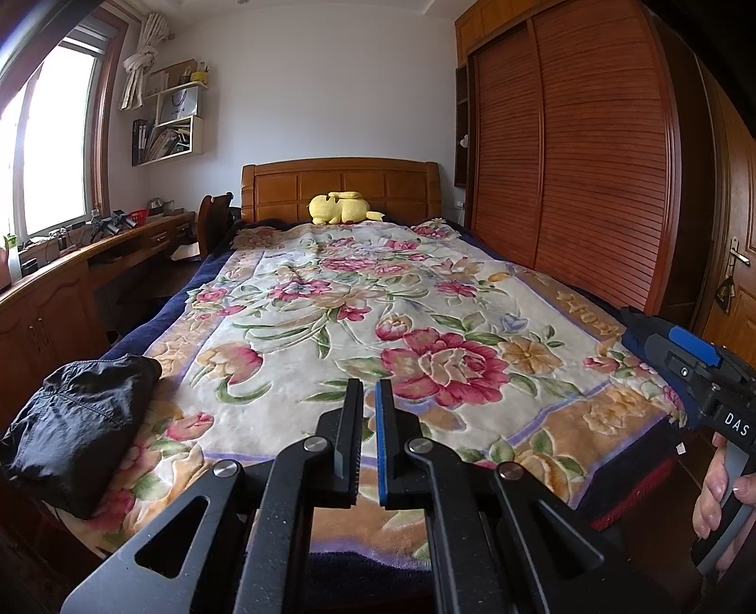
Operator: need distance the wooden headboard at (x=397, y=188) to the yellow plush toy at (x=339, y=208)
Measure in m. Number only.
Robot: 0.49
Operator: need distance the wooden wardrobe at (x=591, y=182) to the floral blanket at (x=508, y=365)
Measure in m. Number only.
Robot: 0.83
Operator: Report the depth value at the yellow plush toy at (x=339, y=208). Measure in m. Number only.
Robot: 1.67
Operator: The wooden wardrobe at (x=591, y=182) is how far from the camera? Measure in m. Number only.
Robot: 0.74
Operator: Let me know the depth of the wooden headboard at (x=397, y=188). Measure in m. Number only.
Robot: 1.87
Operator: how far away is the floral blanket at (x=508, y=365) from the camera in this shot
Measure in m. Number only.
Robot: 0.54
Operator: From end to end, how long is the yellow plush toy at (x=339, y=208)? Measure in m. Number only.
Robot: 0.37
